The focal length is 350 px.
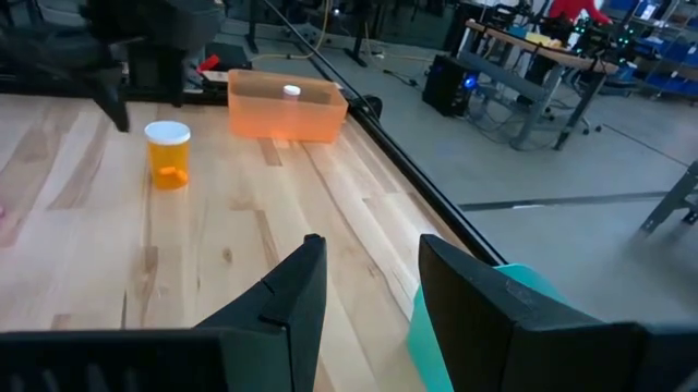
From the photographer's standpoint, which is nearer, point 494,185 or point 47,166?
point 47,166

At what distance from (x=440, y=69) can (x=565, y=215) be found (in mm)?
1858

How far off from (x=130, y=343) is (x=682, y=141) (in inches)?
220.49

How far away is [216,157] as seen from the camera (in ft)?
1.576

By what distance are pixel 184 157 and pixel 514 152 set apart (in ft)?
10.246

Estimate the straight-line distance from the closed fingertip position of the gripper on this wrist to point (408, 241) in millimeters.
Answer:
317

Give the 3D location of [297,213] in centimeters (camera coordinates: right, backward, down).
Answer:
(-5.8, -41.5, 2.5)

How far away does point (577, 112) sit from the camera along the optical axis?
10.485 feet

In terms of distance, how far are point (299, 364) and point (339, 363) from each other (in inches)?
8.89

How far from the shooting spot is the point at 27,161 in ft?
1.288

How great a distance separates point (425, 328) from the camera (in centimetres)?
26.3

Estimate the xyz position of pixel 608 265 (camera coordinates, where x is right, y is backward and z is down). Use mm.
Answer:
(1452, -1944, 405)

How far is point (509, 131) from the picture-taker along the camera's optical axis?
338.2 cm

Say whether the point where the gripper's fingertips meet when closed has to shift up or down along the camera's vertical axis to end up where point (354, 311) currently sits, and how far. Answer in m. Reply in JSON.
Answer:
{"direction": "down", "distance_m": 0.089}

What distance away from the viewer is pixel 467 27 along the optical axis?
3.542 meters

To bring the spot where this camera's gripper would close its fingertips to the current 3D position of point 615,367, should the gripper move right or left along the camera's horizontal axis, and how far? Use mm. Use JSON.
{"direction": "right", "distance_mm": 19}

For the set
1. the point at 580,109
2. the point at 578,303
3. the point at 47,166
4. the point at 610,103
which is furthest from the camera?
the point at 610,103

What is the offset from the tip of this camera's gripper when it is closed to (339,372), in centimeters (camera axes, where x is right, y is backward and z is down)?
(-1.6, -15.8, 11.8)

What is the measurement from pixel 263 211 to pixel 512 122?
3609mm

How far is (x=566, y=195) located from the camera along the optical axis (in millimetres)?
2565

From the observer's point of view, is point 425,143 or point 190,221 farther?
point 425,143

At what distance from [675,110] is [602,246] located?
15.751 feet

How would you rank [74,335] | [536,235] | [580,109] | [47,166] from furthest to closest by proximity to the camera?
[580,109] → [536,235] → [47,166] → [74,335]

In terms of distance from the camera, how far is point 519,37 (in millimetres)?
3003

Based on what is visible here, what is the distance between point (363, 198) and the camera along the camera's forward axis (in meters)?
0.471

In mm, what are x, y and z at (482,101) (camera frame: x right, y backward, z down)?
(1421, -3685, -947)

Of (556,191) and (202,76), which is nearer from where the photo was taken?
(202,76)
